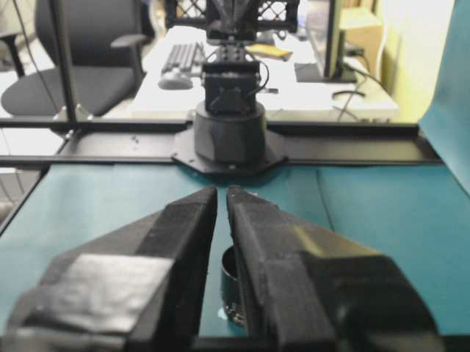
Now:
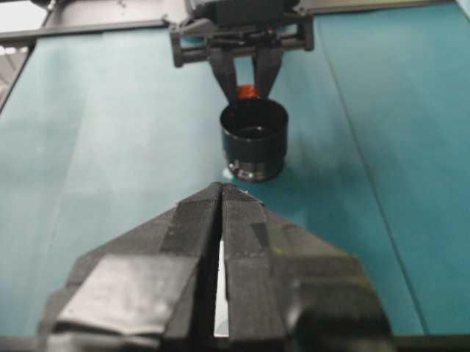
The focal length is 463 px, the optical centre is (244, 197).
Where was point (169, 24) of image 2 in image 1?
[177, 161]
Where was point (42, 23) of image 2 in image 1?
[57, 150]
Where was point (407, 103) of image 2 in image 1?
[402, 254]
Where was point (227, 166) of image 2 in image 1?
[224, 305]
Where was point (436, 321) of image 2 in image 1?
out of view
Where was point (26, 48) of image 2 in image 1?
[38, 172]
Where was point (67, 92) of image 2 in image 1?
[72, 217]
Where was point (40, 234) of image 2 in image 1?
out of view
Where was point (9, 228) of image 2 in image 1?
out of view
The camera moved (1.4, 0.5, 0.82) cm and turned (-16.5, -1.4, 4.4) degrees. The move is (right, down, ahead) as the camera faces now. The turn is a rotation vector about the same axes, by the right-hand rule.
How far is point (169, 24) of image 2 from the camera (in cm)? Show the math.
In image 1: (177, 161)
Lens distortion: small
With the camera's turn undone = (177, 161) rotated by (16.5, 1.4, -4.4) degrees = (176, 26)
Parallax in x = 176 − 169 = 7 px, too small to triangulate
Depth by eye ≈ 79.2 cm
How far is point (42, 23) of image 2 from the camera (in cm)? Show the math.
In image 1: (57, 150)
Lens distortion: small
With the camera's turn undone = (57, 150) rotated by (16.5, 1.4, -4.4) degrees = (49, 24)
Parallax in x = 49 − 42 = 7 px, too small to triangulate
Depth by eye ≈ 85.7 cm
